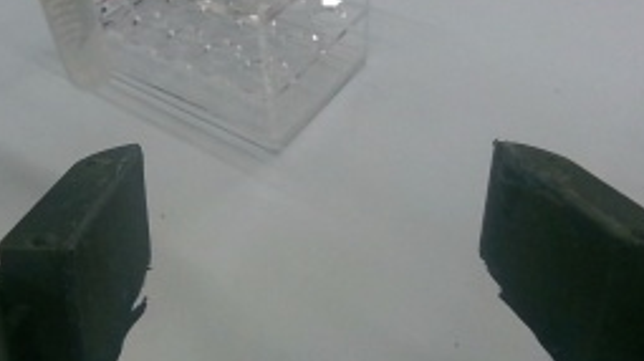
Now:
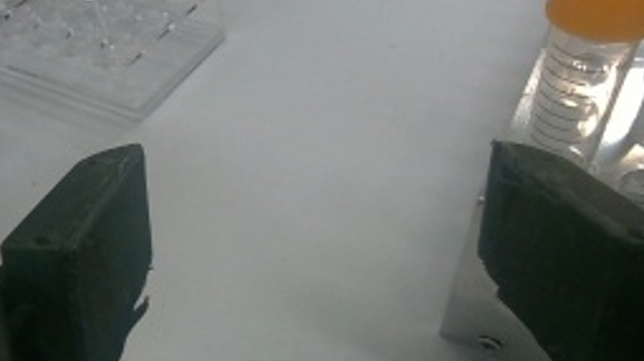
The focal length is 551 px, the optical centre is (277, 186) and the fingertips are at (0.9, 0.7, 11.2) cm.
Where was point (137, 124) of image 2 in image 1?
[274, 156]
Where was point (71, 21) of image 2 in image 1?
[210, 35]
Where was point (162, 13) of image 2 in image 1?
[311, 35]
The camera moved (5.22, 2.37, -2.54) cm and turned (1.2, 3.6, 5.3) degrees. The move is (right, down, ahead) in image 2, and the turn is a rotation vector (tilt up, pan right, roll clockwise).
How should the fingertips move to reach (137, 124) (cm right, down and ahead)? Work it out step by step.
Match in image 1: (274, 156)
Lens distortion: small
With the camera's turn undone = (274, 156) rotated by (-1.2, -3.6, -5.3) degrees = (237, 169)
Disparity in x = 237 - 137 = 100 px
Pixels from centre = 237 - 277 = -40 px
Depth = (focal length * move right - pixels from centre * move ahead) / disparity = (551 * 5.22 - (-40) * (-2.54)) / 100 = (2876.22 - 101.6) / 100 = 2774.62 / 100 = 27.7 cm
Right of the camera = (x - centre x) * depth / focal length = (137 - 277) * 27.7 / 551 = -7.0 cm
Down from the camera = (y - centre y) * depth / focal length = (124 - 186) * 27.7 / 551 = -3.1 cm
From the fingertips = (right, down, depth) - fingertips = (-7.0, -3.1, 27.7) - (0.9, 0.7, 11.2) = (-7.9, -3.8, 16.5) cm
Between the fingers? no
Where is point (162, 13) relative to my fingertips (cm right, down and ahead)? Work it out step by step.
Match in image 1: (311, 35)
Lens distortion: small
With the camera's turn undone = (311, 35) rotated by (-1.2, -3.6, -5.3) degrees = (263, 47)
Disparity in x = 263 - 162 = 101 px
Pixels from centre = 263 - 277 = -14 px
Depth = (focal length * move right - pixels from centre * move ahead) / disparity = (551 * 5.22 - (-14) * (-2.54)) / 101 = (2876.22 - 35.56) / 101 = 2840.66 / 101 = 28.1 cm
Right of the camera = (x - centre x) * depth / focal length = (162 - 277) * 28.1 / 551 = -5.9 cm
Down from the camera = (y - centre y) * depth / focal length = (13 - 186) * 28.1 / 551 = -8.8 cm
From the fingertips = (right, down, depth) - fingertips = (-5.9, -8.8, 28.1) - (0.9, 0.7, 11.2) = (-6.8, -9.5, 16.9) cm
Between the fingers? no
